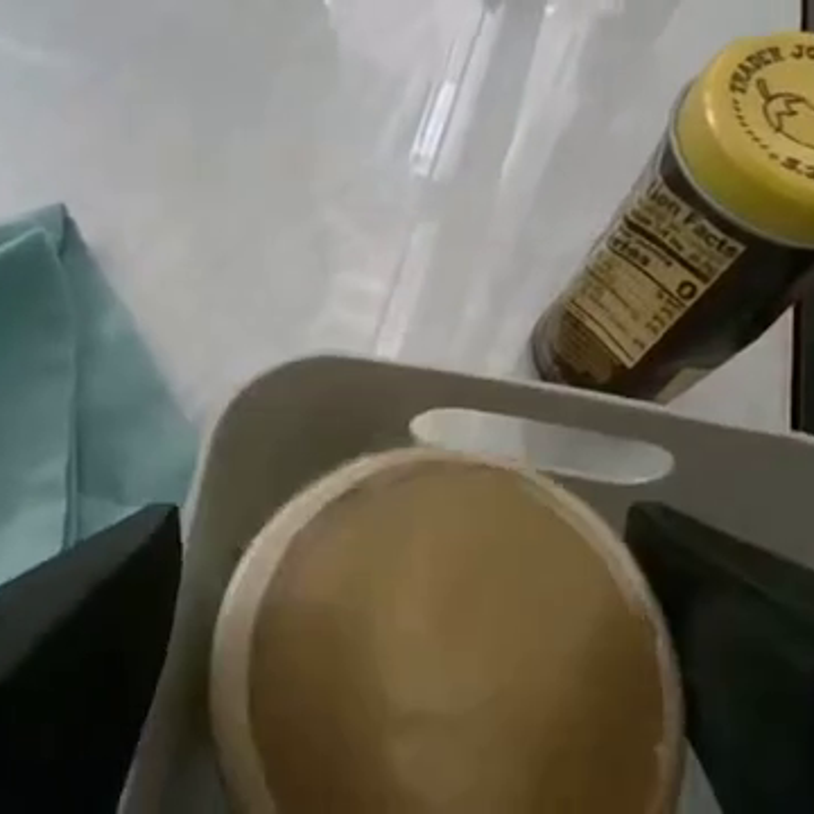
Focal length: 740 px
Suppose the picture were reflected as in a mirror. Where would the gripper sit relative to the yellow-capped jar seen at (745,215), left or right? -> right
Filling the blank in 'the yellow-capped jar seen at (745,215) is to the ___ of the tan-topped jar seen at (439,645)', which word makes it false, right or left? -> left
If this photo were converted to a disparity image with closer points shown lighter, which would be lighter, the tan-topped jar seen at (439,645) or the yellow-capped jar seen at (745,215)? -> the tan-topped jar
